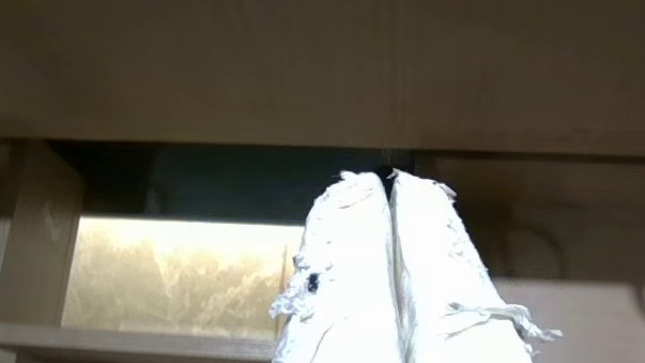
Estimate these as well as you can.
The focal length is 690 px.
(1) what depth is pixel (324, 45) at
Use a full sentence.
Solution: From the lens, pixel (324, 45) is about 0.439 meters away.
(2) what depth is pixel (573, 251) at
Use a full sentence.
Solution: From the lens, pixel (573, 251) is about 0.703 meters away.
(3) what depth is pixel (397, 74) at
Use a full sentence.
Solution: From the lens, pixel (397, 74) is about 0.462 meters away.
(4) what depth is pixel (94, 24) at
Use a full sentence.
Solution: From the lens, pixel (94, 24) is about 0.436 meters away.
